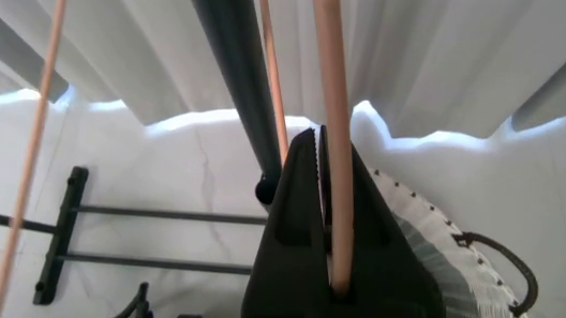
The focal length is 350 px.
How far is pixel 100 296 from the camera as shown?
1018mm

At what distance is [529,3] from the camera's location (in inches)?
23.70

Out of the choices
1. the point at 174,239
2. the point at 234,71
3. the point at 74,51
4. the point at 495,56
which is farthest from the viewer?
the point at 174,239

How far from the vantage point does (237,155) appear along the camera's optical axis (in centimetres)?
112.2

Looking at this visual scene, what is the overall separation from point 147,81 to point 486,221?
3.513 feet

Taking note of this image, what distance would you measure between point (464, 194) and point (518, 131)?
292mm

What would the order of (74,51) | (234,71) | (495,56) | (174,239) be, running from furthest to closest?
(174,239)
(74,51)
(495,56)
(234,71)

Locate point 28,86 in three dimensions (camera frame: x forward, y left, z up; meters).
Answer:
(1.074, 0.797, 0.228)

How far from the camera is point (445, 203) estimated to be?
1043mm

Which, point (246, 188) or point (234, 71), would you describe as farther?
point (246, 188)

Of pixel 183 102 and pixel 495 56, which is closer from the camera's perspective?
pixel 495 56

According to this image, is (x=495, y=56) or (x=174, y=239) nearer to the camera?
(x=495, y=56)

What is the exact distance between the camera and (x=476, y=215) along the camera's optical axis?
3.364 ft

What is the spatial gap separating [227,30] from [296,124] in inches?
38.89

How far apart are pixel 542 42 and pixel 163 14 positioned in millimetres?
798

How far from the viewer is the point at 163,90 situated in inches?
40.04

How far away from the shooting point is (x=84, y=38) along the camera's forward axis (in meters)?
0.82

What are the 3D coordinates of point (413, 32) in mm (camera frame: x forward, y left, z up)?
(707, -272, 265)

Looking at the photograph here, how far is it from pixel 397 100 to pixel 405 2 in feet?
1.08

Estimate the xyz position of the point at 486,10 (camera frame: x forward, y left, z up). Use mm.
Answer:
(619, -377, 277)

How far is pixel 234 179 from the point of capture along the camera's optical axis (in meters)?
1.10

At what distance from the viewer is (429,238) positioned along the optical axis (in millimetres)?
694

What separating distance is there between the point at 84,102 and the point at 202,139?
451 mm
